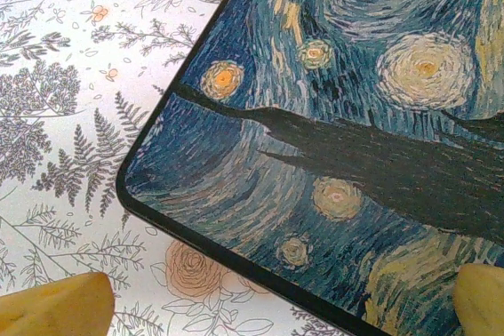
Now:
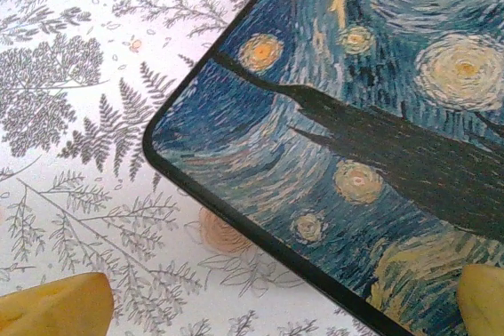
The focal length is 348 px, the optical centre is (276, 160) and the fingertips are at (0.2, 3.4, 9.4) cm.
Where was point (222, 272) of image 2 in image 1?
[185, 317]
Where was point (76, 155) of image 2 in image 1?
[49, 187]
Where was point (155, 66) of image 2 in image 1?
[129, 96]
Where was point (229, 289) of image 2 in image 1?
[191, 335]
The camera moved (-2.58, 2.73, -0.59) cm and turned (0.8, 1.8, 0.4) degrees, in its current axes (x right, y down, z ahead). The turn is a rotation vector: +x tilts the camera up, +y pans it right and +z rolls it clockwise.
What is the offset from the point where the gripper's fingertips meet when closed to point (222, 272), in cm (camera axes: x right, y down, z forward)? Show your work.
Same point in image 1: (185, 317)
Lens distortion: small
With the camera's turn undone = (185, 317) rotated by (-0.8, -1.8, -0.4) degrees = (174, 325)
Shift in y = 325 - 272 = 53 px
Pixels from centre = 325 - 160 = 165 px
Depth = (focal length * move down - pixels from centre * move ahead) / shift = (348 * 2.73 - 165 * (-0.59)) / 53 = (950.04 - (-97.35)) / 53 = 1047.39 / 53 = 19.8 cm
Right of the camera = (x - centre x) * depth / focal length = (222 - 276) * 19.8 / 348 = -3.1 cm
Down from the camera = (y - centre y) * depth / focal length = (272 - 160) * 19.8 / 348 = 6.4 cm
Offset = (right, down, depth) - fingertips = (-3.1, 6.4, 19.8) - (0.2, 3.4, 9.4) = (-3.3, 3.0, 10.4) cm
Is that point where the fingertips would close? no
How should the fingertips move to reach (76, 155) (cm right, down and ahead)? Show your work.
Same point in image 1: (49, 187)
Lens distortion: small
With the camera's turn undone = (49, 187) rotated by (-0.8, -1.8, -0.4) degrees = (33, 194)
Shift in x = 33 - 76 = -43 px
Pixels from centre = 33 - 276 = -243 px
Depth = (focal length * move right - pixels from centre * move ahead) / shift = (348 * (-2.58) - (-243) * (-0.59)) / (-43) = (-897.84 - 143.37) / (-43) = -1041.21 / (-43) = 24.2 cm
Right of the camera ~ -14.1 cm
Down from the camera ~ -0.4 cm
Offset = (right, down, depth) - fingertips = (-14.1, -0.4, 24.2) - (0.2, 3.4, 9.4) = (-14.3, -3.8, 14.8) cm
Is that point where the fingertips would close? no
